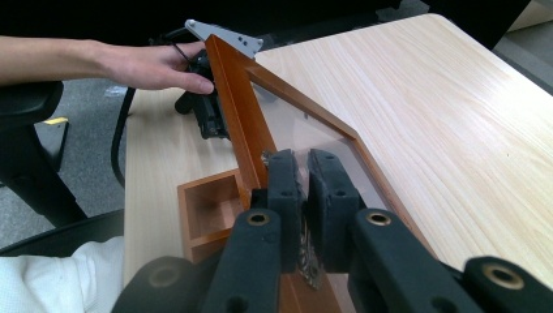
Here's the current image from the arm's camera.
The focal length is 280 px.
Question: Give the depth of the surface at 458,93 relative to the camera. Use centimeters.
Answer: Looks like 42.0 cm.

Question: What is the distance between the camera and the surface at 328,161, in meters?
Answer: 0.100 m from the camera.

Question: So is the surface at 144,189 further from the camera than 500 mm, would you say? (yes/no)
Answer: No

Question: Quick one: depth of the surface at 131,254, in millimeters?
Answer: I'd estimate 312 mm.

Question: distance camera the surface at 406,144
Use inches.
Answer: Its depth is about 14.7 in.

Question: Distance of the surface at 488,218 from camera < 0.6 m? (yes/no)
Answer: Yes

